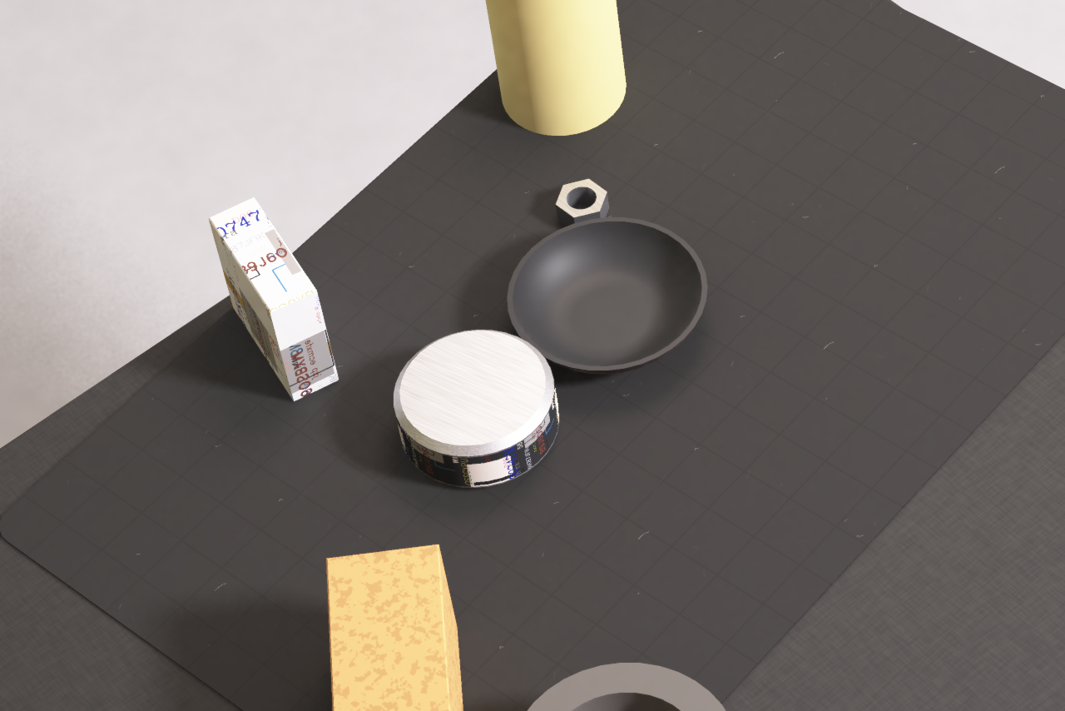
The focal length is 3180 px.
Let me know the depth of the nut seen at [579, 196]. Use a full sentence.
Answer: Along the camera's viewing axis, the nut seen at [579, 196] is 1.78 m out.
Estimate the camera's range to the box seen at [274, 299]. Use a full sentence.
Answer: The camera sees the box seen at [274, 299] at a depth of 1.67 m.
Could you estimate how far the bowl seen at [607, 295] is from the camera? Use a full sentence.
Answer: From the lens, the bowl seen at [607, 295] is about 1.74 m away.
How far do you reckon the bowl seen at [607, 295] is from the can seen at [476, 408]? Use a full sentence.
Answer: The distance separating the bowl seen at [607, 295] and the can seen at [476, 408] is roughly 0.12 m.
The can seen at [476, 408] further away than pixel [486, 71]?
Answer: No
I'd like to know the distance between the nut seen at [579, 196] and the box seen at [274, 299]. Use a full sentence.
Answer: The distance separating the nut seen at [579, 196] and the box seen at [274, 299] is roughly 0.21 m.
